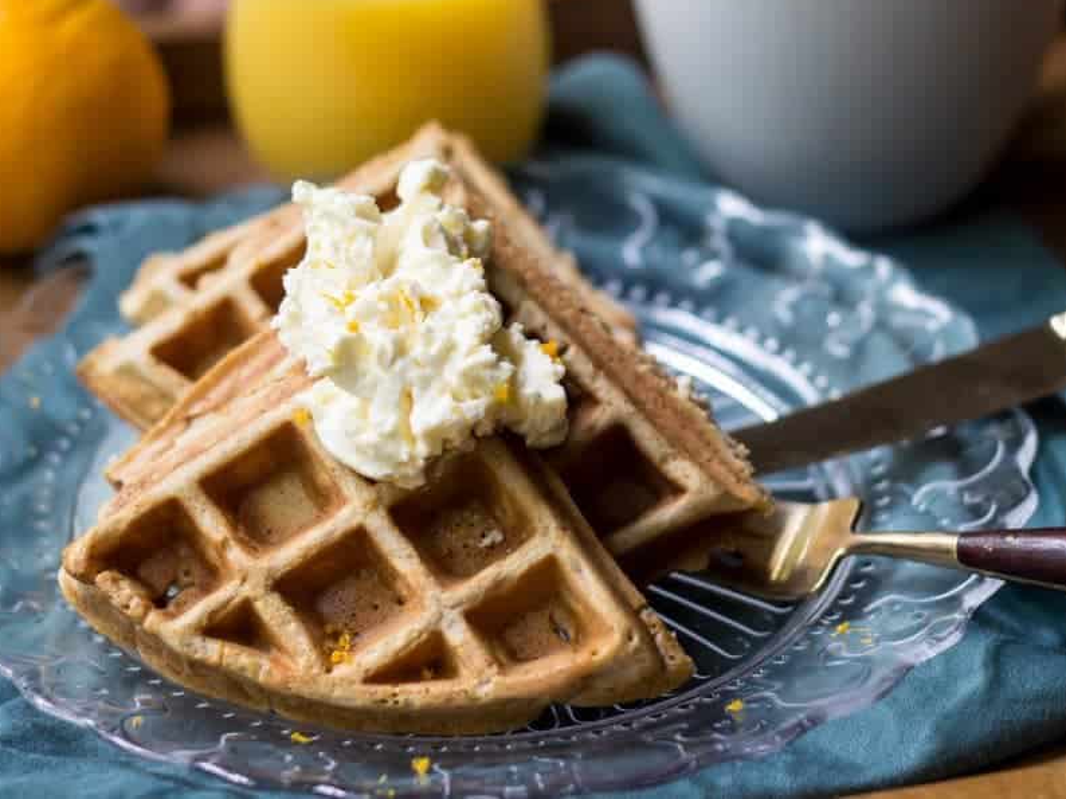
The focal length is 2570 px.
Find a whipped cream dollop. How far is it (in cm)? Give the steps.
Location: (411, 333)
Opposite edges: (306, 181), (471, 441)
Size in pixels = sqrt((471 - 306)**2 + (441 - 181)**2) = 308 px
Actual size ~ 5.4 cm
Distance = focal length * actual size / size in pixels = 2570 * 5.4 / 308 = 45.1 cm
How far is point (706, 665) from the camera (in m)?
0.465
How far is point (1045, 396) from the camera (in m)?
0.531
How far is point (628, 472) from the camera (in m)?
0.476
